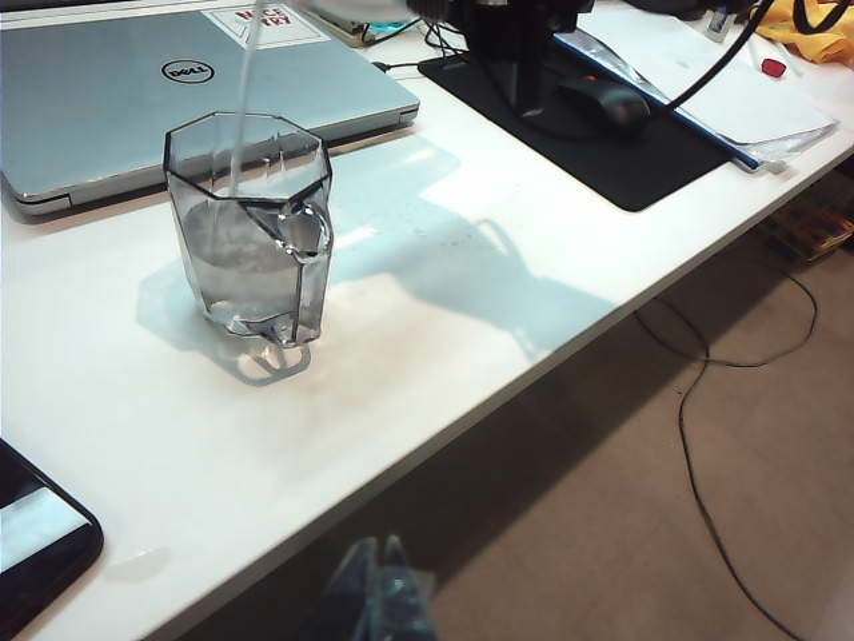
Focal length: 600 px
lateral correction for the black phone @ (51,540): left
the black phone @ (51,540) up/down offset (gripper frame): 0.12 meters down
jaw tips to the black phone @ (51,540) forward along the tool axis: 0.11 meters
